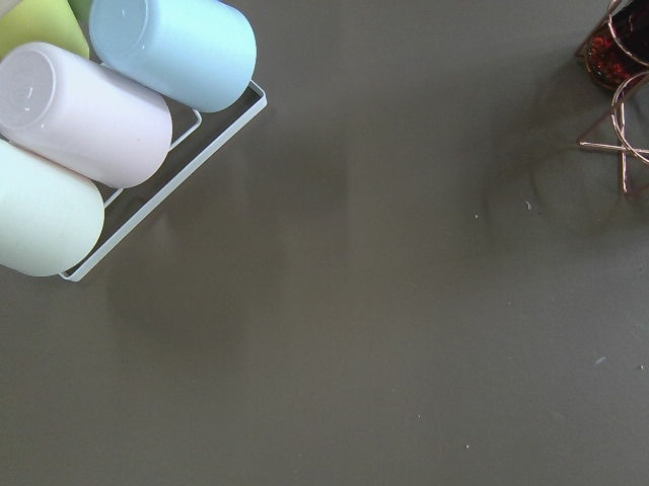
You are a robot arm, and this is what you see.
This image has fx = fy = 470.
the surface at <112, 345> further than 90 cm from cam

nope

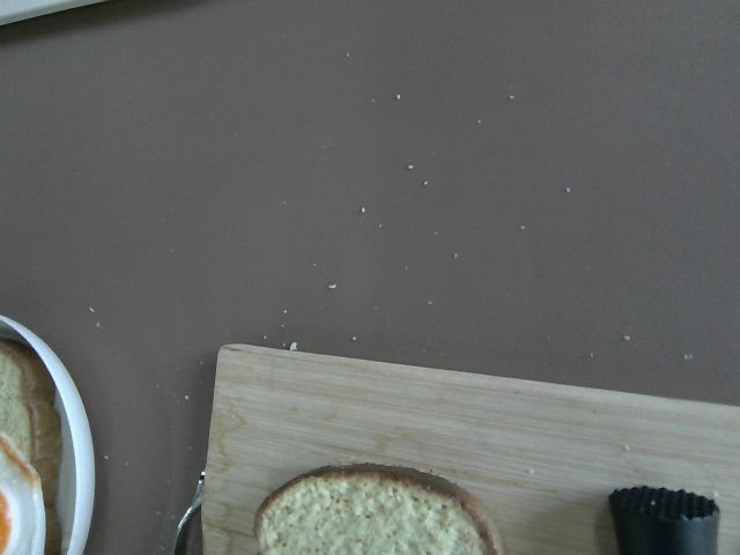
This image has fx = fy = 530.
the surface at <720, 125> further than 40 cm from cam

nope

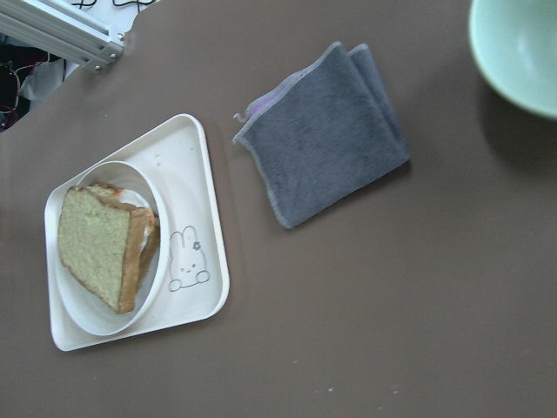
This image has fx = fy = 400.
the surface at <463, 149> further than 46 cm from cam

nope

